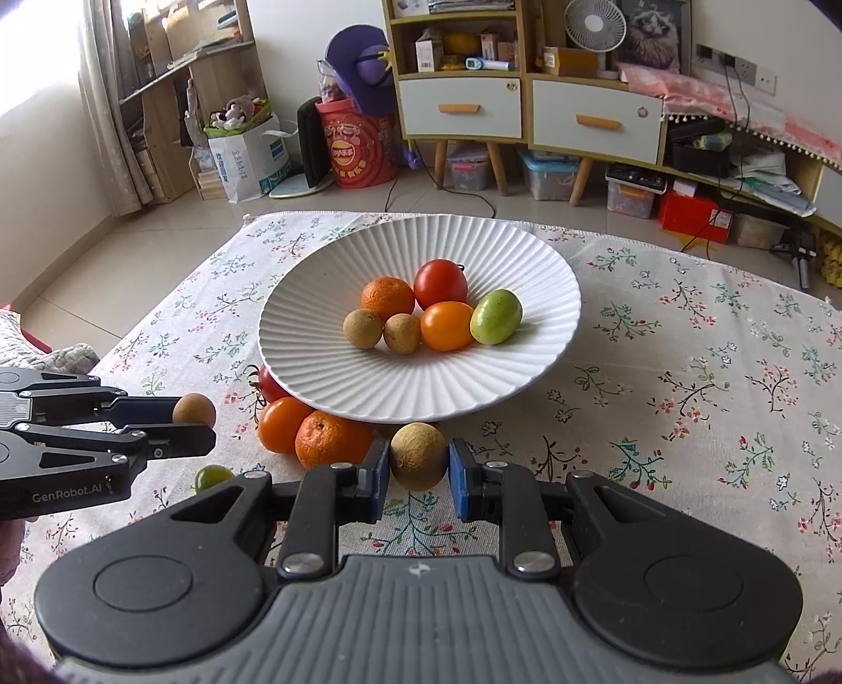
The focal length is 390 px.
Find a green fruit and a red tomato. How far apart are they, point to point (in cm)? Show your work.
Green fruit: at (498, 314), depth ≈ 22.1 cm
Red tomato: at (440, 281), depth ≈ 25.7 cm
Difference across the image ≈ 4.1 cm
Depth difference = 25.7 − 22.1 = 3.6 cm
Distance = √(difference across the image² + depth difference²) = √(4.1² + 3.6²) = 5.5 cm
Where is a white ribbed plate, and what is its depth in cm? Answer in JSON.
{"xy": [375, 385], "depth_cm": 21.7}
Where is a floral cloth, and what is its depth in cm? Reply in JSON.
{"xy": [697, 383], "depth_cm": 21.8}
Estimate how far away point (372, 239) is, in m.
0.316
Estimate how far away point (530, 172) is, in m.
1.054
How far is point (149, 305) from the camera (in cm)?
101.9
